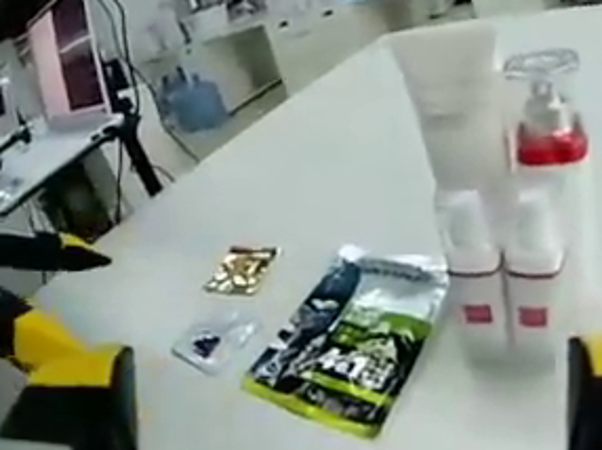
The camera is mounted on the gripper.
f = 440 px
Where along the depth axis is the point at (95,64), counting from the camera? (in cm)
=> 61.0 cm
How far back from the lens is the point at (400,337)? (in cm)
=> 28.6 cm
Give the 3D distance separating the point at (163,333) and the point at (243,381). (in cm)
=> 11.6 cm
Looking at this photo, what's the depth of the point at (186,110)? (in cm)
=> 366.5 cm
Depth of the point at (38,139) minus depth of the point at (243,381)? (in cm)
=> 53.9 cm
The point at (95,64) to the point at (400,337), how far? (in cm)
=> 60.1 cm
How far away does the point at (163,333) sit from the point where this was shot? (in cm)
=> 38.7 cm
